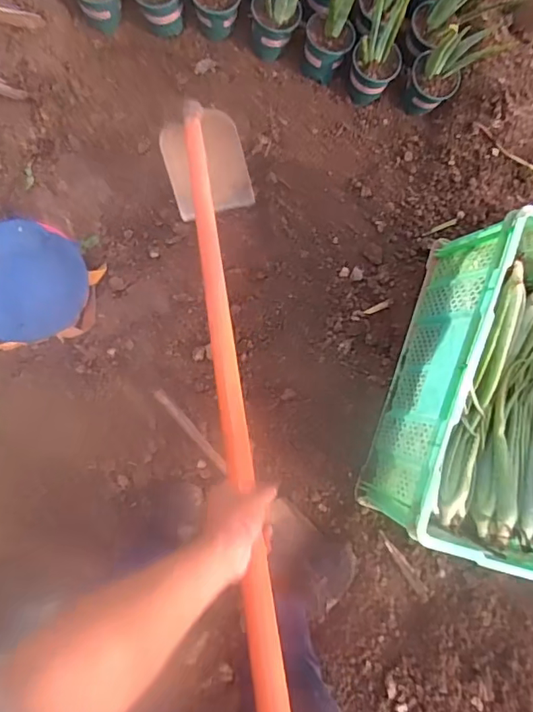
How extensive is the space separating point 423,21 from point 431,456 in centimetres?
103.6

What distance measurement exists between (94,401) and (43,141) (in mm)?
636

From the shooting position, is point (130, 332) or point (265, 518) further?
point (130, 332)

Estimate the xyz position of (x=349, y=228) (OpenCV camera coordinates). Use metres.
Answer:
(0.214, -0.325, 1.311)

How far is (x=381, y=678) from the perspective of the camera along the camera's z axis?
106.5 cm

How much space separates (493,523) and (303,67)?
3.816 ft

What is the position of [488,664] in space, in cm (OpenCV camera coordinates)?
(49.8, 69.1, 115.0)

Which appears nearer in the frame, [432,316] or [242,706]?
[242,706]

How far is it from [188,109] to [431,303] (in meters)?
0.651

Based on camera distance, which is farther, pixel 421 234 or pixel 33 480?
pixel 421 234

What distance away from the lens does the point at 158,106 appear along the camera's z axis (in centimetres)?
130.8

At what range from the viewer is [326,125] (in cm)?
133.4

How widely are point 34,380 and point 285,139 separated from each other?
0.856 metres

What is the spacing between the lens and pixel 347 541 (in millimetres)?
1128

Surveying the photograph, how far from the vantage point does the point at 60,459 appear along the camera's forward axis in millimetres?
1194

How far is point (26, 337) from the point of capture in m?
1.060

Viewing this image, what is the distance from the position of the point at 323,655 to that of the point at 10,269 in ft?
3.398

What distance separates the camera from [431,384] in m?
1.047

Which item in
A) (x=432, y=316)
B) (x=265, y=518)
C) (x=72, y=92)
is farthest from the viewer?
(x=72, y=92)

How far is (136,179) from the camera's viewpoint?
128.6 cm

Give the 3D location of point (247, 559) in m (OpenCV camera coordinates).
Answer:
(-0.019, 0.210, 0.528)

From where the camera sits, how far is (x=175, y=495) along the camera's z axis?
1.193 m

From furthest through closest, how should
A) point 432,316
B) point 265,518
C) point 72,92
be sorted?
1. point 72,92
2. point 432,316
3. point 265,518
